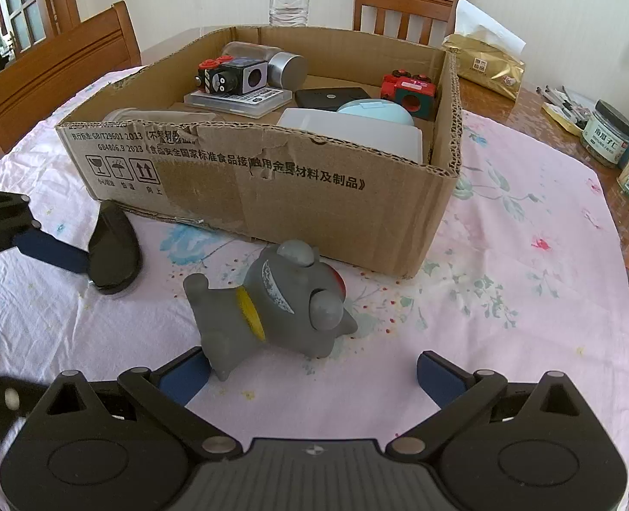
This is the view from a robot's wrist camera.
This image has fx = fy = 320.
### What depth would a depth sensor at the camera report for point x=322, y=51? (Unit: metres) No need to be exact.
0.30 m

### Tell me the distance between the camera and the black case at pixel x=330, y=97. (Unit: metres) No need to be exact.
0.26 m

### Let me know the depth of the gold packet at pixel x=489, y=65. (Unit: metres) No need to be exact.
0.35 m

